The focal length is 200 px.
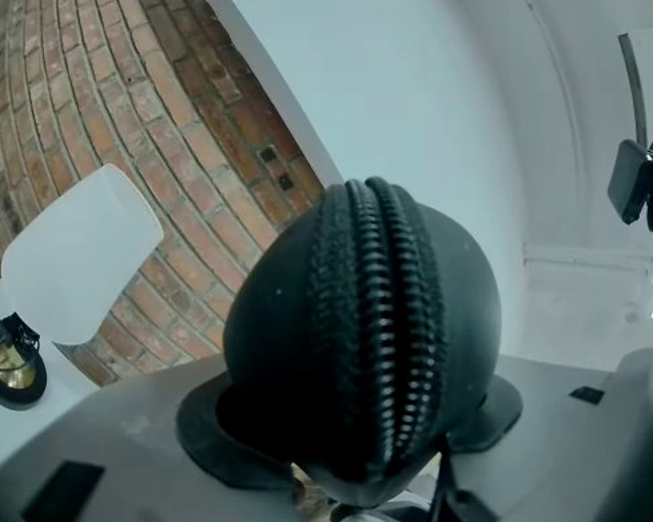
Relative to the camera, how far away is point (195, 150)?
1.156 ft

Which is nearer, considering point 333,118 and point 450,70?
point 333,118

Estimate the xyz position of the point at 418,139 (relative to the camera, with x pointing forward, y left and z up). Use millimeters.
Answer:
(458, -248, 331)

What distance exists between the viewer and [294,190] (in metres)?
0.47

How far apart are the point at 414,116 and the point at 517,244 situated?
53.67 inches

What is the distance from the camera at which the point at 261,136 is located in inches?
16.11

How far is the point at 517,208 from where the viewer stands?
105.1 centimetres

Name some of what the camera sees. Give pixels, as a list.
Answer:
- black glasses case (363,327)

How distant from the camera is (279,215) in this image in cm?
46.4

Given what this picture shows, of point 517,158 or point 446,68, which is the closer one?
point 446,68

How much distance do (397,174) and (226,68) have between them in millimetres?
489

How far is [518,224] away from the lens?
3.610ft

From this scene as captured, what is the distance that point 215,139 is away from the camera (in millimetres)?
366

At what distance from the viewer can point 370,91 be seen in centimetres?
36.5

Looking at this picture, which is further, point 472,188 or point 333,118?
point 472,188

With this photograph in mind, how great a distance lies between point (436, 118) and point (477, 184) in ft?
1.19

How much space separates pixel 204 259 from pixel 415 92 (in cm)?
70.3

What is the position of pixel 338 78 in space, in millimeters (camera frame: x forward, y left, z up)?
(324, -17, 380)
